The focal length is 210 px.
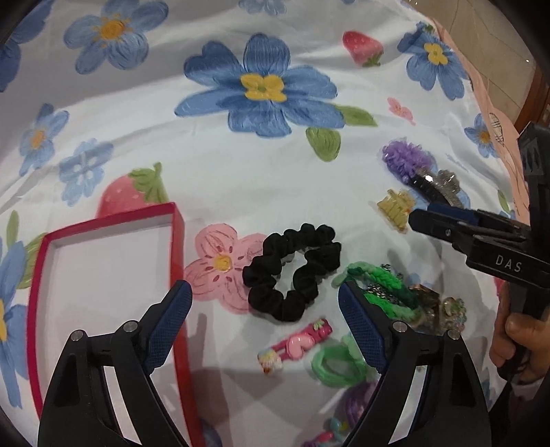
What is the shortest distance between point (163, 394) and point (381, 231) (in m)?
0.248

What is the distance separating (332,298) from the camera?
0.523 ft

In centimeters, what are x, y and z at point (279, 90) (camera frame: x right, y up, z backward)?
(2.4, 23.0, -30.8)

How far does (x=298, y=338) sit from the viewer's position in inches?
5.37

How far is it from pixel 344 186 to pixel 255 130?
12.9 centimetres

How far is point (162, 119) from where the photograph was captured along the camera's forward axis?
0.817ft

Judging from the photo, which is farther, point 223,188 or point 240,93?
point 240,93

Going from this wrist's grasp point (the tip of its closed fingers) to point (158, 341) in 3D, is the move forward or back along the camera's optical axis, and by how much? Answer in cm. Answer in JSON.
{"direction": "back", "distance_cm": 6.1}

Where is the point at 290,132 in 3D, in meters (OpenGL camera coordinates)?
(0.033, 0.120, -0.254)

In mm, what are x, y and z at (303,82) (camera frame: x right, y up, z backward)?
(70, 264, -319)

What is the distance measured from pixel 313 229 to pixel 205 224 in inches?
3.85

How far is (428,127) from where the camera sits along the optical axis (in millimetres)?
355

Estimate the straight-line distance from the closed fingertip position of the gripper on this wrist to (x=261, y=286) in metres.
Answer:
0.018

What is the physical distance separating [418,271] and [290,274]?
0.136 m

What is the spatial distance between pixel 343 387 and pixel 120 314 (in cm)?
19.5

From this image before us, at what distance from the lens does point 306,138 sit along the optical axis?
247 mm

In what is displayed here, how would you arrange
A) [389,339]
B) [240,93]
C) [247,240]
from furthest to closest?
1. [240,93]
2. [247,240]
3. [389,339]

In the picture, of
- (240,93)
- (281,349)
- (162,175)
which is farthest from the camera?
(240,93)

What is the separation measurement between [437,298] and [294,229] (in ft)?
0.512

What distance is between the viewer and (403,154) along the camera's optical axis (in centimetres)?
23.5

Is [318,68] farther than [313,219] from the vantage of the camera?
Yes

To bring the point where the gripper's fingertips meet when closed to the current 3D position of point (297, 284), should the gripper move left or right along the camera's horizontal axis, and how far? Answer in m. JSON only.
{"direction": "right", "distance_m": 0.024}

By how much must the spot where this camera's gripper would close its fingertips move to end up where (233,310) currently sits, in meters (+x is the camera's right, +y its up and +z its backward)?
(-0.024, -0.031, -0.023)

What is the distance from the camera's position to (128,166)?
0.706 feet

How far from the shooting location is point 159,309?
81 mm

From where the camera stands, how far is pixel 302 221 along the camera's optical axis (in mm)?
194

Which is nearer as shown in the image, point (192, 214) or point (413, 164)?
point (192, 214)
